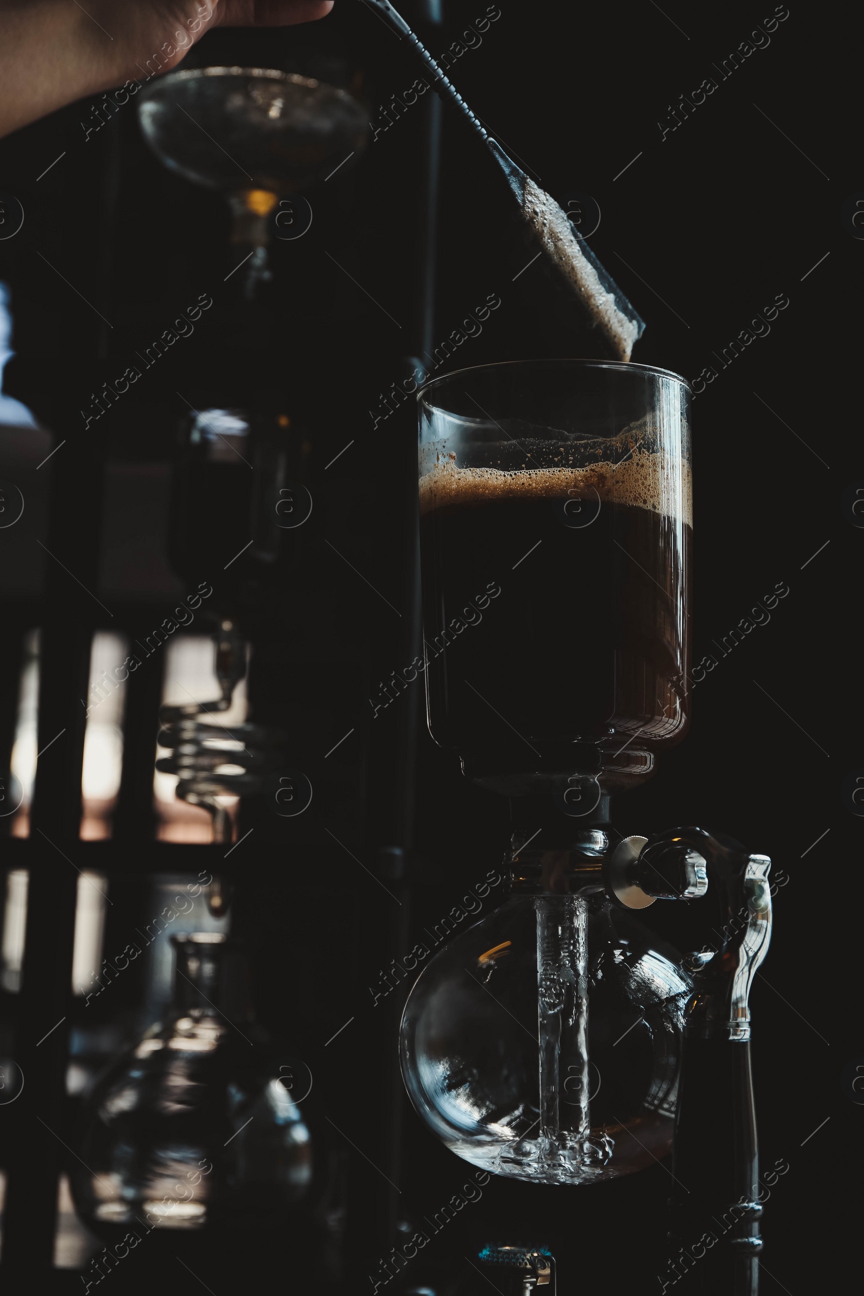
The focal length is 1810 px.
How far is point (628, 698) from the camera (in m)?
0.625
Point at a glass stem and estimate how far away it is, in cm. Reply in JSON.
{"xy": [564, 1015], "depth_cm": 61.7}
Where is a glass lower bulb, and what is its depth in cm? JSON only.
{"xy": [548, 1042], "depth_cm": 61.6}
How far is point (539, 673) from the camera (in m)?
0.626
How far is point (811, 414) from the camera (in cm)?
88.3
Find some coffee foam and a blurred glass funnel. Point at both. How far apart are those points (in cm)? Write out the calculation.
Coffee foam: pixel (562, 481), depth ≈ 62.9 cm
Blurred glass funnel: pixel (252, 140), depth ≈ 95.1 cm
Difference in the image plane ≈ 25.1 cm
Depth difference = 95.1 − 62.9 = 32.2 cm
Total distance = √(difference in the image plane² + depth difference²) = √(25.1² + 32.2²) = 40.8 cm
